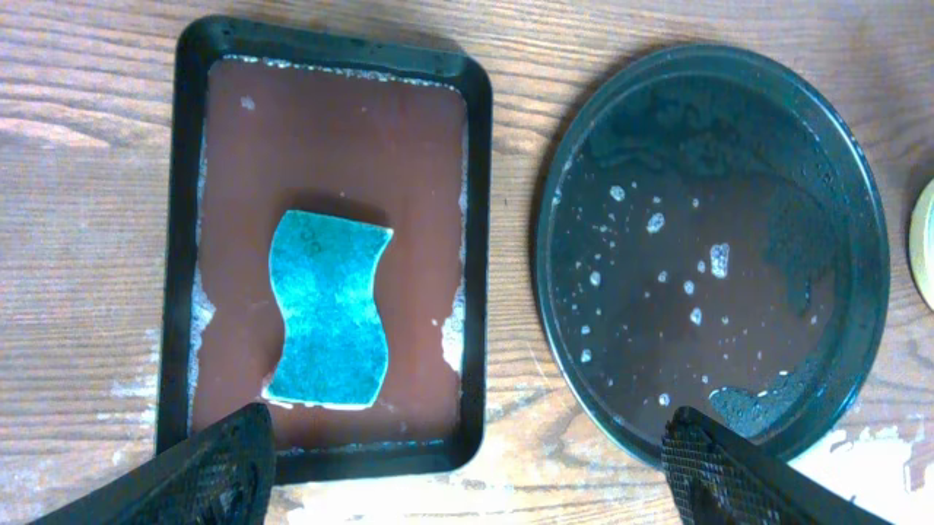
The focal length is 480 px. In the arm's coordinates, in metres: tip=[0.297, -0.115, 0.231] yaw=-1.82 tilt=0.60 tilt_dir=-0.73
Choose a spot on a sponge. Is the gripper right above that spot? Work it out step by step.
Sponge: at (329, 328)
Where the gripper would land: (364, 337)
Error right in the picture ≈ -0.021 m
Error up in the picture ≈ 0.006 m
Picture right, in the arm's axes = (cos(yaw), sin(yaw)) = (cos(-1.82), sin(-1.82)) = (-0.247, -0.969)
Picture up, in the arm's axes = (-sin(yaw), cos(yaw)) = (0.969, -0.247)
Move = error right × picture right + error up × picture up = -0.021 × (-0.247, -0.969) + 0.006 × (0.969, -0.247) = (0.011, 0.019) m
Goal = tip + move = (0.297, -0.115) + (0.011, 0.019) = (0.308, -0.096) m
Distance to move = √(0.011² + 0.019²) = 0.022 m
Lined up (within 0.02 m)? 0.022 ≥ 0.02, so no
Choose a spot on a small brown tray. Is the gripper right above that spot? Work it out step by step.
Small brown tray: at (232, 174)
Where the gripper would land: (364, 337)
Error right in the picture ≈ -0.083 m
Error up in the picture ≈ 0.102 m
Picture right, in the arm's axes = (cos(yaw), sin(yaw)) = (cos(-1.82), sin(-1.82)) = (-0.247, -0.969)
Picture up, in the arm's axes = (-sin(yaw), cos(yaw)) = (0.969, -0.247)
Move = error right × picture right + error up × picture up = -0.083 × (-0.247, -0.969) + 0.102 × (0.969, -0.247) = (0.119, 0.055) m
Goal = tip + move = (0.297, -0.115) + (0.119, 0.055) = (0.416, -0.060) m
Distance to move = √(0.119² + 0.055²) = 0.131 m
Lined up (within 0.02 m)? 0.131 ≥ 0.02, so no
